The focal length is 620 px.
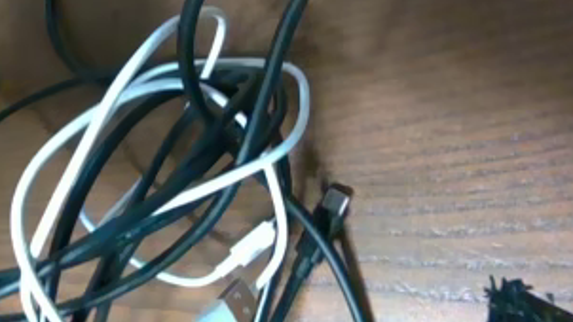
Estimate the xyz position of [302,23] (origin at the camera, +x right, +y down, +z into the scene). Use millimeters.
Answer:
(5, -49, 226)

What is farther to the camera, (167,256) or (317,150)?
(317,150)

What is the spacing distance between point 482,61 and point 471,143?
0.98 inches

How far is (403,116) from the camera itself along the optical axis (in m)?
0.211

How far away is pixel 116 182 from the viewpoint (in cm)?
25.6

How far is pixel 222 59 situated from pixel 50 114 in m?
0.099

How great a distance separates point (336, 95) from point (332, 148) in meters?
0.018

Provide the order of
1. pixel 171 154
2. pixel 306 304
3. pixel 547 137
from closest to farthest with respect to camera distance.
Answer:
pixel 547 137, pixel 306 304, pixel 171 154

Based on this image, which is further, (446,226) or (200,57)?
(200,57)

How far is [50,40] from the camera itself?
27.5 centimetres

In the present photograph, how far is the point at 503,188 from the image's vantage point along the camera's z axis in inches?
7.80

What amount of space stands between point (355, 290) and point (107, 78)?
13.4cm

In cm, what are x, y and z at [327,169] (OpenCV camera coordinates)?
(1.3, 0.3, 22.0)

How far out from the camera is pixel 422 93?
0.208 meters

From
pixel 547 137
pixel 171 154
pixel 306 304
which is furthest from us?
pixel 171 154

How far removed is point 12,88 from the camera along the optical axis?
285 millimetres

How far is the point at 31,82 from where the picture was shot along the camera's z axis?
281 millimetres

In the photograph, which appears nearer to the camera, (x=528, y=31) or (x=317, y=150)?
(x=528, y=31)

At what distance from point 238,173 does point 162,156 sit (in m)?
0.063

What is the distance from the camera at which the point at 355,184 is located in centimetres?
21.6

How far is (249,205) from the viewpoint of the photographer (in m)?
0.231

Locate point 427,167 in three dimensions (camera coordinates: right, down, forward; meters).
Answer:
(0.043, 0.002, 0.207)

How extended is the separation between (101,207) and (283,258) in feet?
0.288
